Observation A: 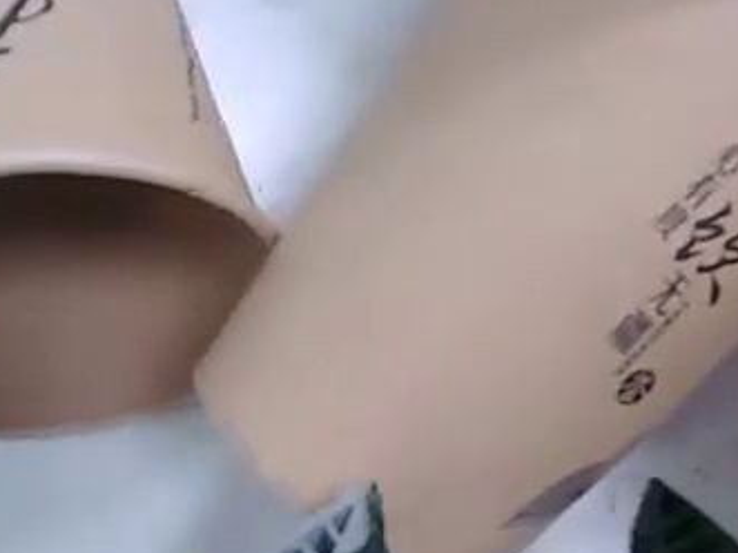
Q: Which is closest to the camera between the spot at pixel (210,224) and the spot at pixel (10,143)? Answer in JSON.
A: {"estimate": "spot at pixel (10,143)"}
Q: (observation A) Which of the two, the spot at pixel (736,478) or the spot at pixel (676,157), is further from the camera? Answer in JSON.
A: {"estimate": "spot at pixel (736,478)"}
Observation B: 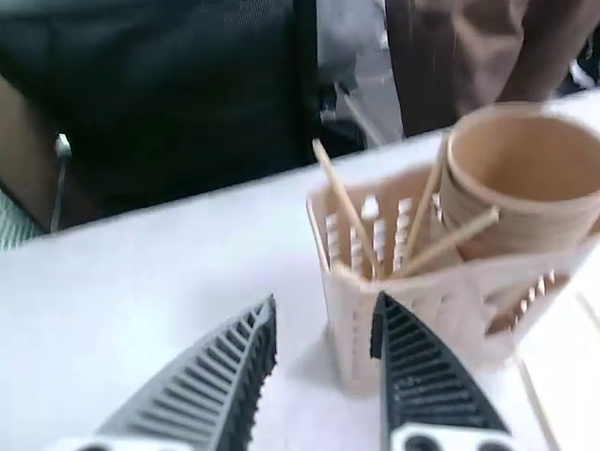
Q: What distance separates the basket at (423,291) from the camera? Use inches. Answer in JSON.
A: {"estimate_in": 8.9}
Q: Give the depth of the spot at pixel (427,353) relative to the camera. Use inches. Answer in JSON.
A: {"estimate_in": 3.9}
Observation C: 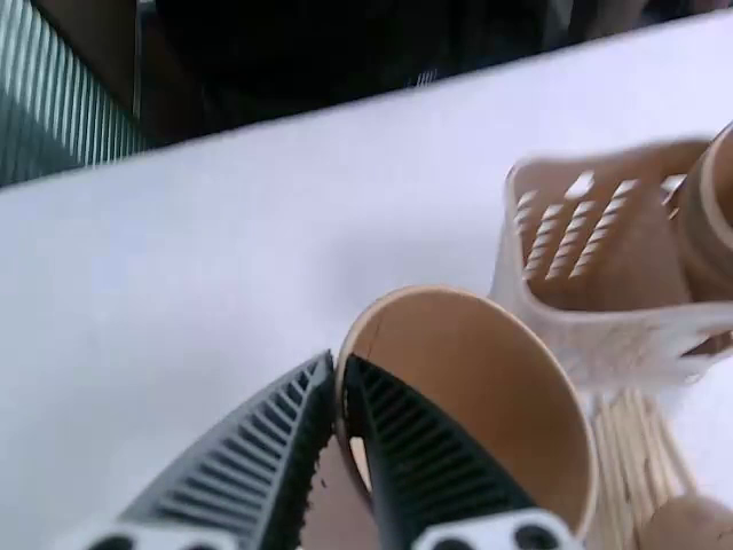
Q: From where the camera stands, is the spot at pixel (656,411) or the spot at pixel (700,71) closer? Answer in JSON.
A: {"estimate": "spot at pixel (656,411)"}
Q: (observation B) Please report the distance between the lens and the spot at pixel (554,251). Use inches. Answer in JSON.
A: {"estimate_in": 8.4}
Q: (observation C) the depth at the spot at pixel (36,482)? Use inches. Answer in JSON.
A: {"estimate_in": 15.6}
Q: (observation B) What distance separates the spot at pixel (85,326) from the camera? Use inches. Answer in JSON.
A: {"estimate_in": 16.6}
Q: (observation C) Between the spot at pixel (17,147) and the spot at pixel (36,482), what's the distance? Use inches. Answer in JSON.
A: {"estimate_in": 24.5}
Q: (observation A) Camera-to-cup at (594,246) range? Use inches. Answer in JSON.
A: {"estimate_in": 4.8}
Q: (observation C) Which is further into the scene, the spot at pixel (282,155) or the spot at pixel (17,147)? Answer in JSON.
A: {"estimate": "spot at pixel (17,147)"}
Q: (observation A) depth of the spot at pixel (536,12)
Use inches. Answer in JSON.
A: {"estimate_in": 5.0}
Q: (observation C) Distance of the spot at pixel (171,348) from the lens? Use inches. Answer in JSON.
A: {"estimate_in": 16.5}
